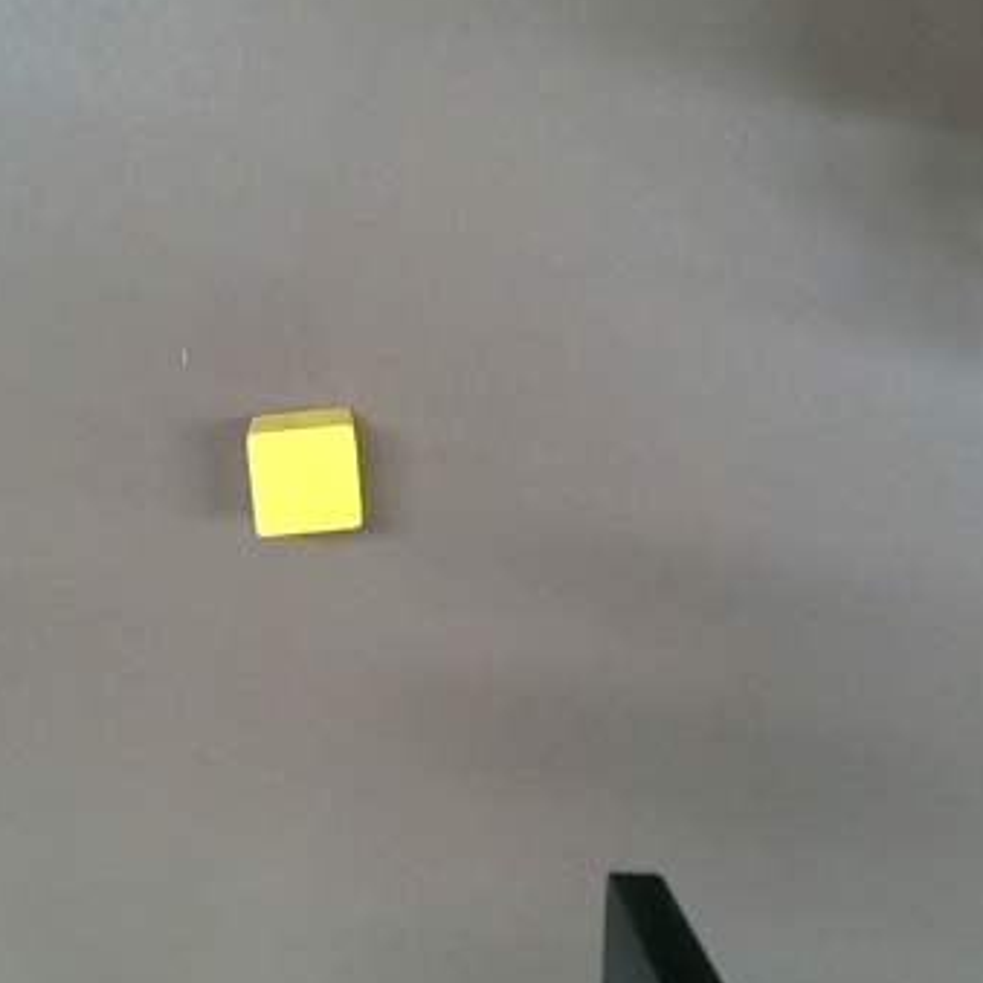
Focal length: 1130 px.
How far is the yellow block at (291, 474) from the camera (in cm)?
51.5
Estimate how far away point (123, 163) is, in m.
0.530
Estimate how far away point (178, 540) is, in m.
0.574
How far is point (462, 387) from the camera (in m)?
0.556
